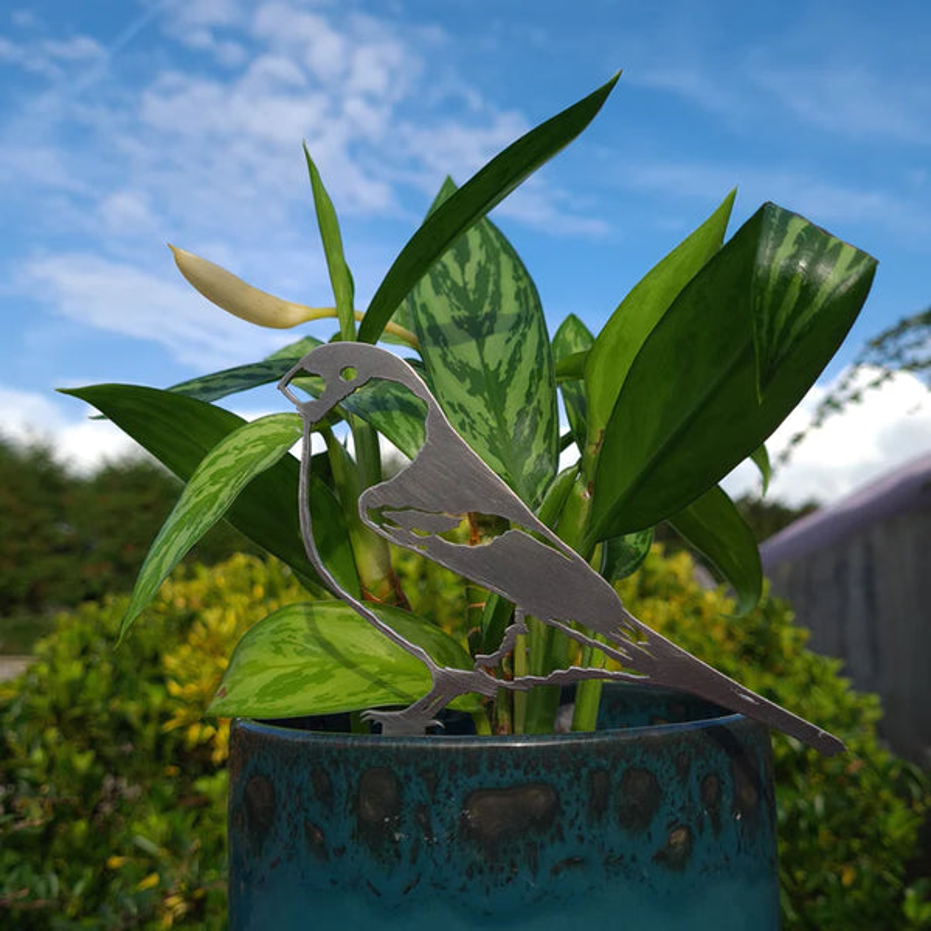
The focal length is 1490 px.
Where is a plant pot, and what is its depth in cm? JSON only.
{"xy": [509, 826], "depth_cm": 37.4}
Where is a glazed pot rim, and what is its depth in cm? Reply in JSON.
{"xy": [508, 737], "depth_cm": 38.2}
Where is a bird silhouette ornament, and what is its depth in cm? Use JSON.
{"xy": [498, 562], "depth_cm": 39.0}
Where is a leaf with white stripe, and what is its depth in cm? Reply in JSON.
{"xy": [489, 356], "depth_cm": 45.7}
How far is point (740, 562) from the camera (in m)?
0.52
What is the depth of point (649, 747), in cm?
38.5
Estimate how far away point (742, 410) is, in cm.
37.9
